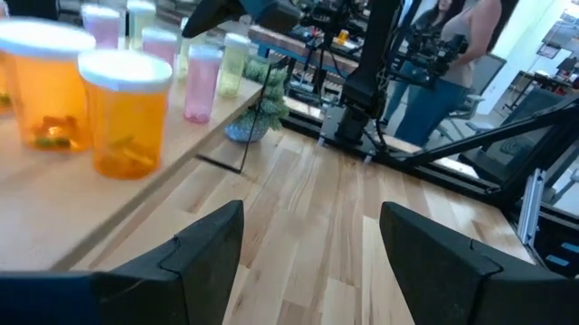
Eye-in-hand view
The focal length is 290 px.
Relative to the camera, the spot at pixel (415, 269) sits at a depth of 83 mm.
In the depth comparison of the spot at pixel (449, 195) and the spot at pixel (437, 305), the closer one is the spot at pixel (437, 305).
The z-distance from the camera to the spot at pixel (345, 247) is 402 mm.
